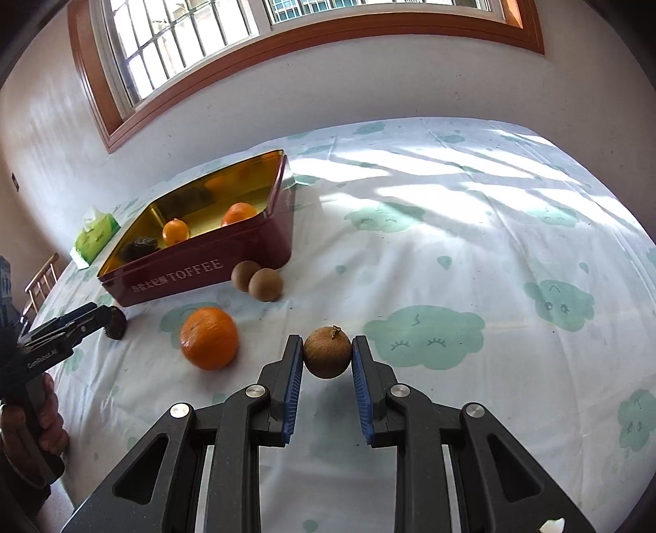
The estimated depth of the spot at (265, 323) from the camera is 6.6 inches.
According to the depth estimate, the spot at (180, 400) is 5.4 inches from the camera.
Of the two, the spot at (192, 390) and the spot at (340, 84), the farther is the spot at (340, 84).
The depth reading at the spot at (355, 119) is 21.9 inches.
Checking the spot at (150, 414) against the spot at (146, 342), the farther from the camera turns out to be the spot at (146, 342).
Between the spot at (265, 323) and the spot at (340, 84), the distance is 24.2 inches.
